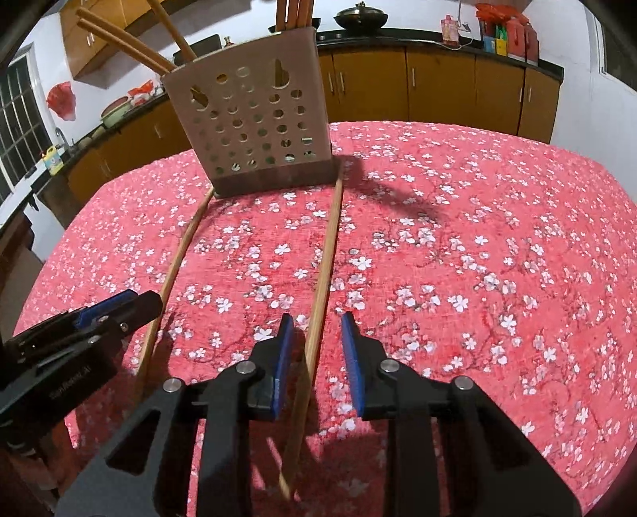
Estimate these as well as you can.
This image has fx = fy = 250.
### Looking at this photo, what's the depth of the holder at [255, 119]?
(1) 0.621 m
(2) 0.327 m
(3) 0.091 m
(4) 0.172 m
4

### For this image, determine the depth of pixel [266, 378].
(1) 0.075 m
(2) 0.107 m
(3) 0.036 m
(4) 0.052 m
1

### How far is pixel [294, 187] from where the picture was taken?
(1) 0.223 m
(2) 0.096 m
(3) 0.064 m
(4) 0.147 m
1

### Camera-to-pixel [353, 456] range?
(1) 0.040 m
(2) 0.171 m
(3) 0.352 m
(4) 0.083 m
4

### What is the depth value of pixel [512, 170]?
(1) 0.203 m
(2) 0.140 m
1

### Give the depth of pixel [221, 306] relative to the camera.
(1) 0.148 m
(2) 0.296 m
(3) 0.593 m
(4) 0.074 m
1

